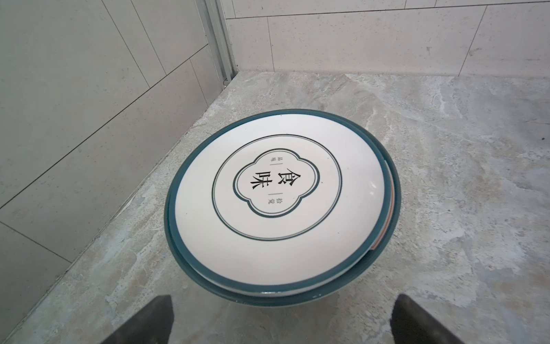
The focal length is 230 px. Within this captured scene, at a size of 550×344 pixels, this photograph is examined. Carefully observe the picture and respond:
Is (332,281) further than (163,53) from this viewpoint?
No

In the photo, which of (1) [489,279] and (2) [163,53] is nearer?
(1) [489,279]

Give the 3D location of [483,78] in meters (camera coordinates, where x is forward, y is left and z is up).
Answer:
(0.285, -0.274, 0.115)

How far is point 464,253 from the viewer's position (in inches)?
6.19

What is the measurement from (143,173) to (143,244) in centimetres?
14.7

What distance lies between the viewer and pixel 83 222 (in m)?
0.27

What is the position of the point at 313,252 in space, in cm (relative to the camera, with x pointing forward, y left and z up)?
(14.6, -2.5, -4.8)

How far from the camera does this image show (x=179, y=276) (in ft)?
0.61

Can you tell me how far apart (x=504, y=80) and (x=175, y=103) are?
45.9 centimetres

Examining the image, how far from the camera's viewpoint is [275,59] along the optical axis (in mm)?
422

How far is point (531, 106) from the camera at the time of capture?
23.7cm

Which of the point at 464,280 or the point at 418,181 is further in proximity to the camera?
the point at 418,181

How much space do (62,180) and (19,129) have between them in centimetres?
5.6

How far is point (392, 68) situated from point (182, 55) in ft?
1.11

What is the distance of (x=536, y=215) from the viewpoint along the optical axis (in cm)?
16.5

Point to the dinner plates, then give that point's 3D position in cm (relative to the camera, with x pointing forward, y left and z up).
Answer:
(279, 201), at (18.4, -0.4, -2.2)

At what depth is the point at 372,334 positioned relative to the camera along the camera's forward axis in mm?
138

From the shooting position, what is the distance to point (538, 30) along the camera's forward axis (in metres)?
0.27
